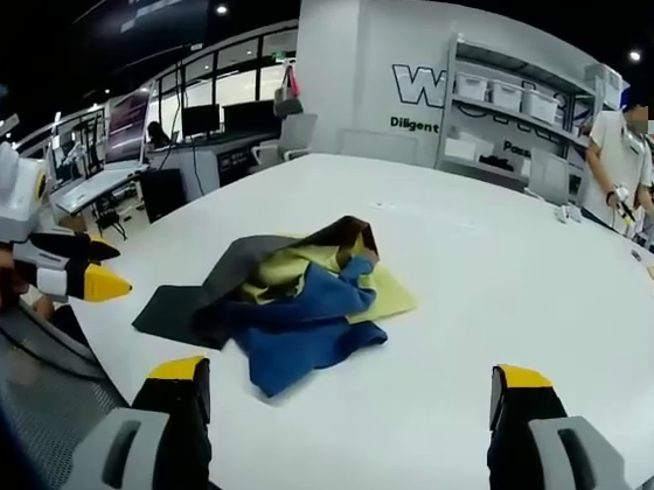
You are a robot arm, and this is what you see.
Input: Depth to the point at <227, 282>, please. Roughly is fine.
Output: About 268 millimeters from the camera.
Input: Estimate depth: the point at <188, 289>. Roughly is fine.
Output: Around 306 millimeters.
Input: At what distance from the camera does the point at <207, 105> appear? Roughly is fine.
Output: 2324 millimeters from the camera.
